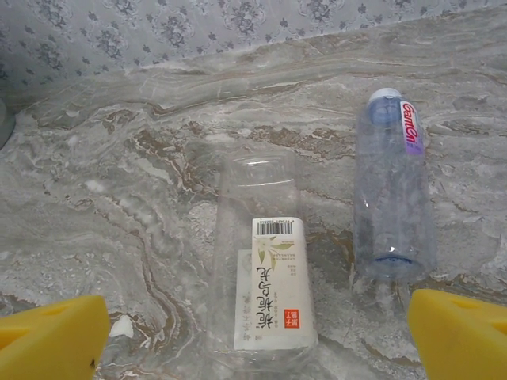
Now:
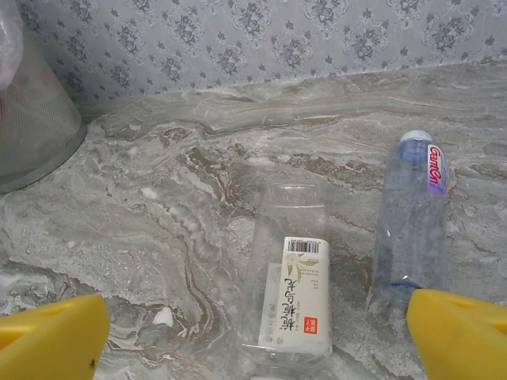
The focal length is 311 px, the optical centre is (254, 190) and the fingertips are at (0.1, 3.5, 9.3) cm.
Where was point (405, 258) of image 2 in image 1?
[387, 228]
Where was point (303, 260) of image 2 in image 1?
[275, 243]
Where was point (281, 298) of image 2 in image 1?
[255, 290]
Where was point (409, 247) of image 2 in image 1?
[390, 216]
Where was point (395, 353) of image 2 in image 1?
[386, 334]
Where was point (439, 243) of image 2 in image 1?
[420, 207]
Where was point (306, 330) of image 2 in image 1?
[287, 325]
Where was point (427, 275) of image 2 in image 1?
[411, 243]
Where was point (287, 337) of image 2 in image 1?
[266, 335]
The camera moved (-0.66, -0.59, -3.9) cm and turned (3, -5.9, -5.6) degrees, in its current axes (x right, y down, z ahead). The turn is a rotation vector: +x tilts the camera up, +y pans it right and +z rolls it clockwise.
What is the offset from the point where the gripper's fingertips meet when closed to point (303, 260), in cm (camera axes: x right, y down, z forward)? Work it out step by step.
Same point in image 1: (275, 243)
Lens distortion: small
With the camera's turn undone = (275, 243) rotated by (-3, 5.9, 5.6) degrees = (302, 264)
Parallax in y = 264 - 260 = 4 px, too small to triangulate
Estimated depth ≈ 24.9 cm
Right of the camera = (x - centre x) × depth / focal length = (303 - 254) × 24.9 / 311 = 3.9 cm
Down from the camera = (y - centre y) × depth / focal length = (260 - 190) × 24.9 / 311 = 5.6 cm
From the fingertips = (right, down, depth) - fingertips = (3.9, 5.6, 24.9) - (0.1, 3.5, 9.3) = (3.8, 2.1, 15.6) cm
If I closed now, would that point be between the fingertips? no
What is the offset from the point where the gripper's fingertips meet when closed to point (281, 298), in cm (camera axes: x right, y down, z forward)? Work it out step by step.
Same point in image 1: (255, 290)
Lens distortion: small
With the camera's turn undone = (255, 290) rotated by (-3, 5.9, 5.6) degrees = (277, 310)
Parallax in y = 310 - 298 = 12 px
Pixels from centre = 310 - 190 = 120 px
Depth = (focal length × move down - pixels from centre × move ahead) / parallax = (311 × (-0.59) - 120 × (-3.9)) / 12 = (-183.49 - (-468)) / 12 = 284.51 / 12 = 23.7 cm
Right of the camera = (x - centre x) × depth / focal length = (281 - 254) × 23.7 / 311 = 2.1 cm
Down from the camera = (y - centre y) × depth / focal length = (298 - 190) × 23.7 / 311 = 8.2 cm
From the fingertips = (right, down, depth) - fingertips = (2.1, 8.2, 23.7) - (0.1, 3.5, 9.3) = (2.0, 4.7, 14.4) cm
If I closed now, would that point be between the fingertips? no
